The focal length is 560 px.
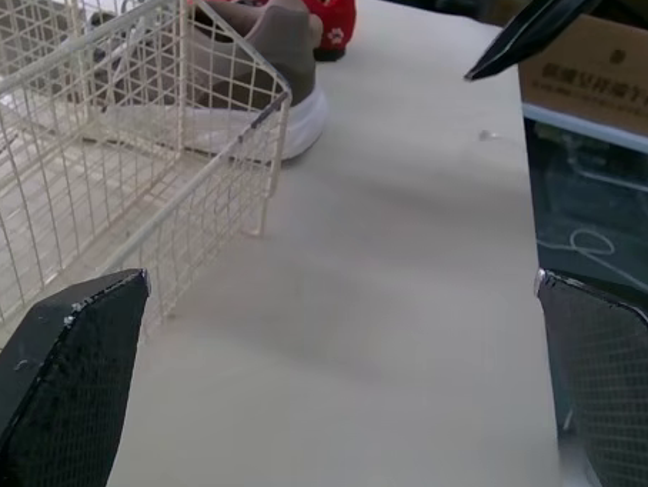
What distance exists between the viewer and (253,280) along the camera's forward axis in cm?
33.7

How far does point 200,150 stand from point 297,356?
0.18 metres

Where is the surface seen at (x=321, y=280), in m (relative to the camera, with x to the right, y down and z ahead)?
(-0.001, 0.022, 0.346)

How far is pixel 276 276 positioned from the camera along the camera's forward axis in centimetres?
34.3

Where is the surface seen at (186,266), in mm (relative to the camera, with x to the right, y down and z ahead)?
(-79, 13, 320)

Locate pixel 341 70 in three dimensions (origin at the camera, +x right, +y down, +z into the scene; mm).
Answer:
(17, -165, 539)

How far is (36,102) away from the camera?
0.37 metres

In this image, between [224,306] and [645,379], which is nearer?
[645,379]

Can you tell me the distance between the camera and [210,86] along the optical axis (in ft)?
1.15

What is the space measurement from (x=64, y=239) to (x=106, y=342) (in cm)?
27.9

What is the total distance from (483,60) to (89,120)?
252 millimetres

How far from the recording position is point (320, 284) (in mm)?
344

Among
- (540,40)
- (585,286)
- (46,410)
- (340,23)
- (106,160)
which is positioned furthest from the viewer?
(340,23)

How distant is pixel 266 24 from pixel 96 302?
33.1 centimetres

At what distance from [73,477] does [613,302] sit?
0.254ft

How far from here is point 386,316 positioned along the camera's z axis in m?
0.34

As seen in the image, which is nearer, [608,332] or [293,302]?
[608,332]

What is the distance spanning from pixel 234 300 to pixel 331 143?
0.18 metres

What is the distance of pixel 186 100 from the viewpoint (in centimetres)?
35.9

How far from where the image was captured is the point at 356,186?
1.369 ft

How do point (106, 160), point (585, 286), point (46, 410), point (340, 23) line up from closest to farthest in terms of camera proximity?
point (46, 410) → point (585, 286) → point (106, 160) → point (340, 23)

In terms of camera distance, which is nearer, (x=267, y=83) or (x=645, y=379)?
(x=645, y=379)

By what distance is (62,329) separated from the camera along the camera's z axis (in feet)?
0.23
